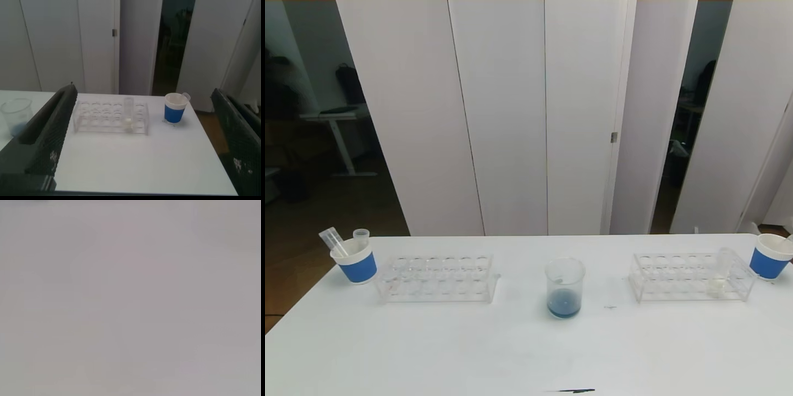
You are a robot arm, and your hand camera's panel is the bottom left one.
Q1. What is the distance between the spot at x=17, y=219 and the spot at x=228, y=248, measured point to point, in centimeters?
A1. 23.2 cm.

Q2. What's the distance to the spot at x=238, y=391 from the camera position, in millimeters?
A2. 286 mm.

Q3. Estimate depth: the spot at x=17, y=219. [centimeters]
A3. 43.1 cm.

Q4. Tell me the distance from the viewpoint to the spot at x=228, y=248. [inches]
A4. 15.7 in.

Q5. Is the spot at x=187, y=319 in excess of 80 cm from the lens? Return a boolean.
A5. False

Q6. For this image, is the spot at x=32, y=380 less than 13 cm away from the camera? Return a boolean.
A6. False

